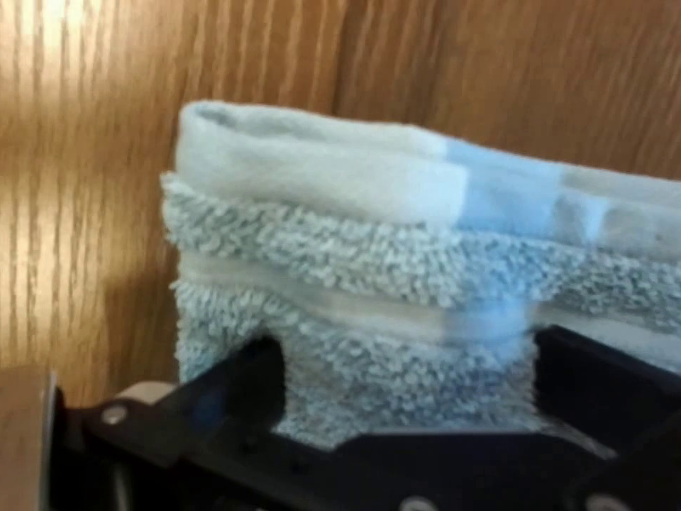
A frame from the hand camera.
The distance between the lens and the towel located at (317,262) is 120 millimetres.
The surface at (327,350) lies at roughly 126 millimetres from the camera.
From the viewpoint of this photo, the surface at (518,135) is 133 millimetres away.
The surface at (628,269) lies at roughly 125 millimetres from the camera.
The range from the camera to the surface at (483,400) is 133 millimetres.
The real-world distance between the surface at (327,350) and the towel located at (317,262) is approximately 22 millimetres.
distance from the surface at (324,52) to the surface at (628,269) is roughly 86 millimetres
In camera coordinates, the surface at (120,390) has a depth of 136 millimetres.
